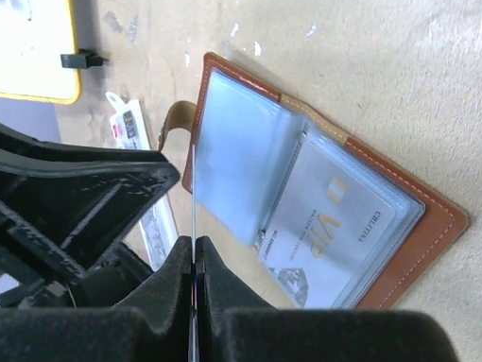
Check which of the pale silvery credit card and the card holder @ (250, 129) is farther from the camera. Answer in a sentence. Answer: Out of the pale silvery credit card and the card holder @ (250, 129), the one further from the camera is the card holder.
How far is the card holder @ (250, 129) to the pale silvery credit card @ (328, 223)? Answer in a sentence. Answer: The segment joining the card holder @ (250, 129) and the pale silvery credit card @ (328, 223) has a length of 6.8 cm.
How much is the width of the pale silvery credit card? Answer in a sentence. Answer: To fit around the pale silvery credit card, the fingers should spread 5.5 cm.
